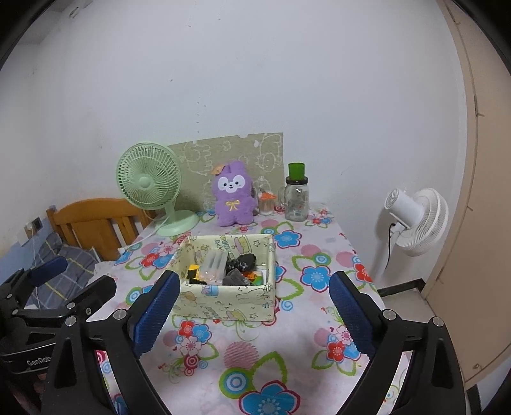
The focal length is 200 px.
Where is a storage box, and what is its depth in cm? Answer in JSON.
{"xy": [249, 303], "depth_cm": 29.4}
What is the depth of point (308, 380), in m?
0.211
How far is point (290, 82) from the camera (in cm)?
55.8
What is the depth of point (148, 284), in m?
0.423
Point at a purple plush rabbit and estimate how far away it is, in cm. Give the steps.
Location: (231, 188)
Opposite edges: (215, 196), (251, 190)
Apparent size = sqrt((251 - 215)**2 + (196 - 190)**2) = 36 px
Physical size ~ 12.2 cm
Depth = focal length * physical size / apparent size = 200 * 12.2 / 36 = 67.8 cm
